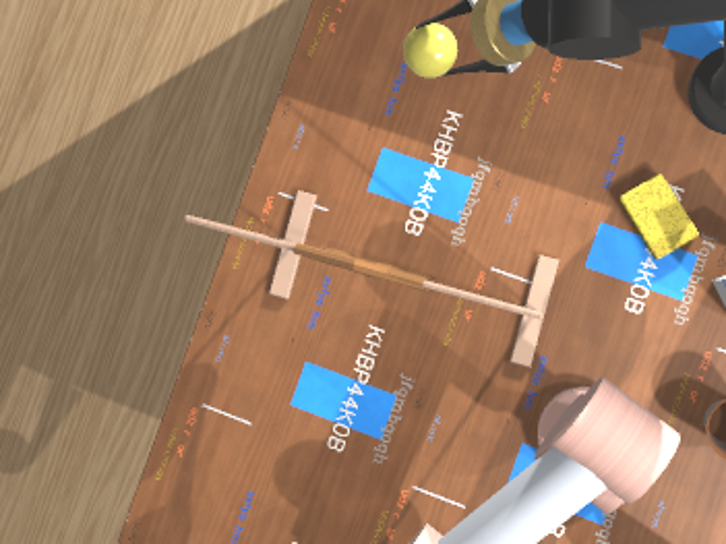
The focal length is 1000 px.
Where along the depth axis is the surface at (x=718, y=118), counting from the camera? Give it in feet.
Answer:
4.5
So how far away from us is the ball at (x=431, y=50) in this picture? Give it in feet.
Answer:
3.9
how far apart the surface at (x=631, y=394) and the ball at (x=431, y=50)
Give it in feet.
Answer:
1.9
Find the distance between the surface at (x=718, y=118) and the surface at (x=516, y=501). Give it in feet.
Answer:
2.0
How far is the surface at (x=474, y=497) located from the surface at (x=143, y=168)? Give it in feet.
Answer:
4.5
